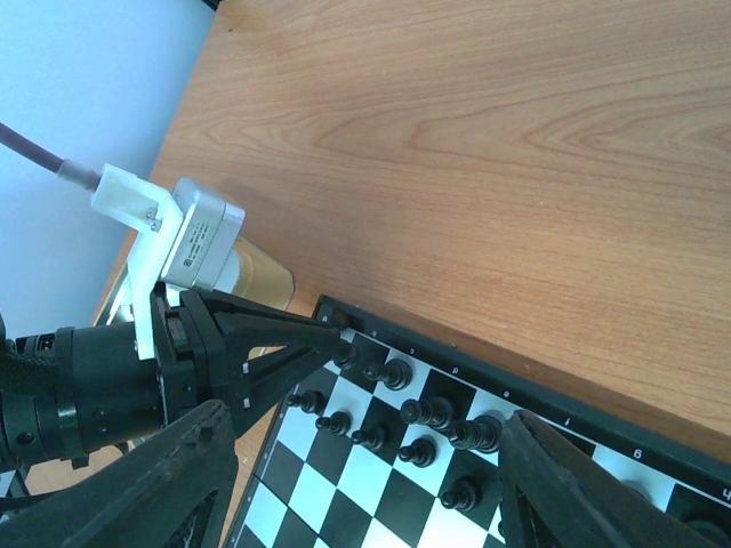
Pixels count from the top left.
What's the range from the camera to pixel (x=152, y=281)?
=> 19.1 cm
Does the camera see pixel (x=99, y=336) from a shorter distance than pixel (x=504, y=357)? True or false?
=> true
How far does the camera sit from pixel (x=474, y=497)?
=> 23.0 cm
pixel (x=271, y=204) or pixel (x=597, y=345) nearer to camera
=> pixel (x=597, y=345)
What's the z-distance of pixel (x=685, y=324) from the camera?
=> 21.2 cm
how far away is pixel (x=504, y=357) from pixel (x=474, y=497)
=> 7.7 cm
